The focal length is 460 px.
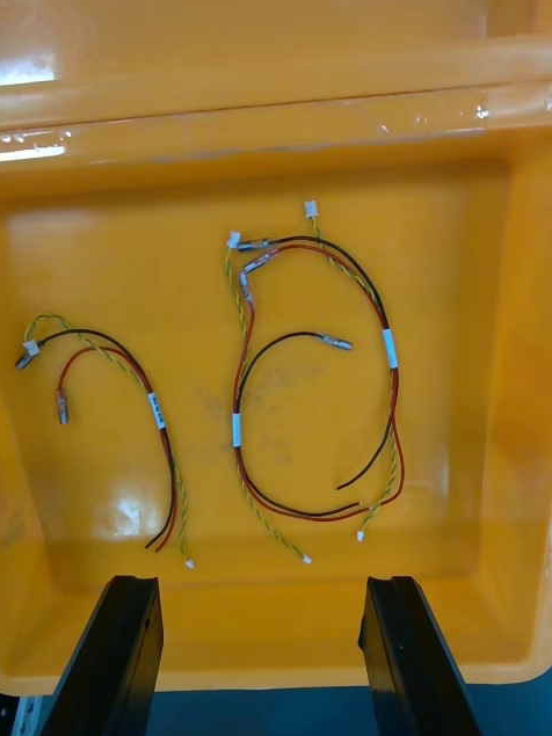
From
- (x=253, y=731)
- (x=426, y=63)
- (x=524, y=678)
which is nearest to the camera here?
(x=426, y=63)

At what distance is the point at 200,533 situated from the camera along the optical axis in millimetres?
311

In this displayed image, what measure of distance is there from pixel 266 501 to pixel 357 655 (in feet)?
0.345

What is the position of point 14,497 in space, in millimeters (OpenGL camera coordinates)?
(-168, -83, -287)

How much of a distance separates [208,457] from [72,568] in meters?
0.137

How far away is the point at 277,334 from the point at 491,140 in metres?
0.138

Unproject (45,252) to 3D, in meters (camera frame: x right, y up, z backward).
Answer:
(-0.128, 0.065, -0.251)

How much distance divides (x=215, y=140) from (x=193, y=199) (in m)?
0.070

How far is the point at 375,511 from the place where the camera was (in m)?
0.303

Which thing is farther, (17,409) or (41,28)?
(17,409)

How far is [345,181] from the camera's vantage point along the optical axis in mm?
240

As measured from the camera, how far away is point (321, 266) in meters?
0.253

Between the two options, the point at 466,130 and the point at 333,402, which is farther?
the point at 333,402

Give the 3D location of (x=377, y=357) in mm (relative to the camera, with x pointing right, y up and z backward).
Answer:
(59, 6, -271)

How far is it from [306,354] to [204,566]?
0.557 feet

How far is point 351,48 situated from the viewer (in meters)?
0.220

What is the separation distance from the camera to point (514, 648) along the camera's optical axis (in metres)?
0.264

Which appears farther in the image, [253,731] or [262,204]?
[253,731]

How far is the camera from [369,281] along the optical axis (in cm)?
25.5

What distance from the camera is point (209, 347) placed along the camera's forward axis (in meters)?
0.268

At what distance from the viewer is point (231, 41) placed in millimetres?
218

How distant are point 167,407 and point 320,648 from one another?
0.175 metres

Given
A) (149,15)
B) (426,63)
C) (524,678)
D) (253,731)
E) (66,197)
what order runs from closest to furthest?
(426,63)
(149,15)
(66,197)
(524,678)
(253,731)
